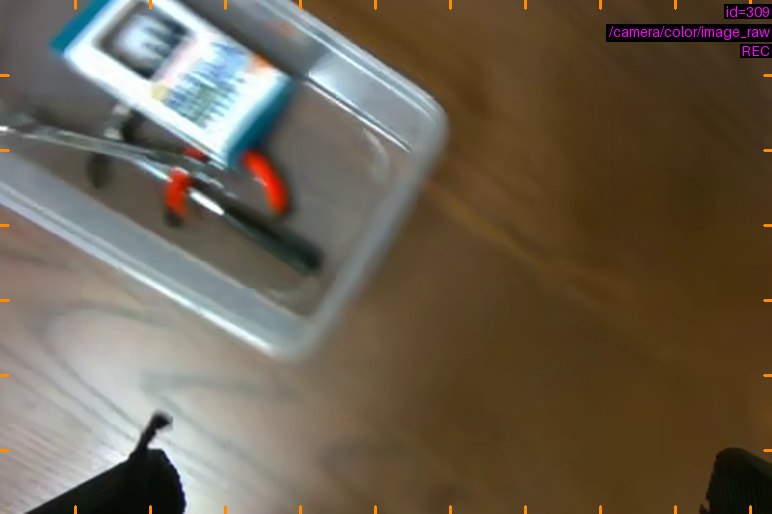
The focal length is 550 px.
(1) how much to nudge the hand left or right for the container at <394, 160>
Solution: left 1.5 inches
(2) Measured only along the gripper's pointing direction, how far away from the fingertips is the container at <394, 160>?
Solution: 14.5 inches
